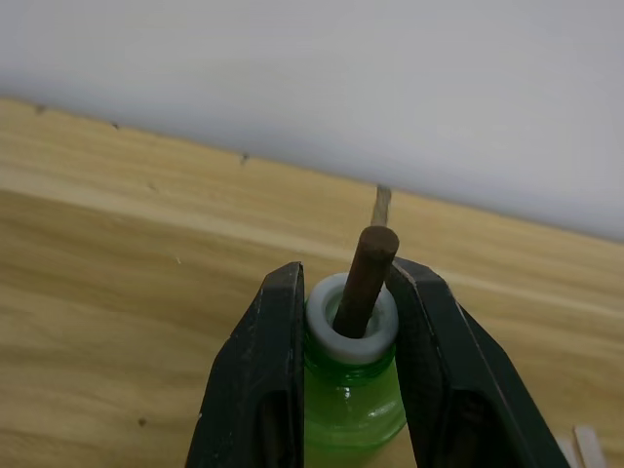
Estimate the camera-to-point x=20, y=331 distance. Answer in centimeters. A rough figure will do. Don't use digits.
Thirteen centimetres
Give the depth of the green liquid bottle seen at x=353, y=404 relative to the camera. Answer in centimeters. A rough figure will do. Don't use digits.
Nine centimetres
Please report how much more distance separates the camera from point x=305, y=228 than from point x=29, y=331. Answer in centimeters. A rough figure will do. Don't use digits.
Six centimetres
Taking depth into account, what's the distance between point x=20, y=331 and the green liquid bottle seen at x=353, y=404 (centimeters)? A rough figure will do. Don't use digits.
Eleven centimetres
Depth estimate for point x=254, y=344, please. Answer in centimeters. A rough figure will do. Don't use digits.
Seven centimetres
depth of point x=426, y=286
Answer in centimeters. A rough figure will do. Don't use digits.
Eight centimetres
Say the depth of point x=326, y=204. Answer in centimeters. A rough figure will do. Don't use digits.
Twenty centimetres
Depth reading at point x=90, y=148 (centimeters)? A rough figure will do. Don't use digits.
Eighteen centimetres
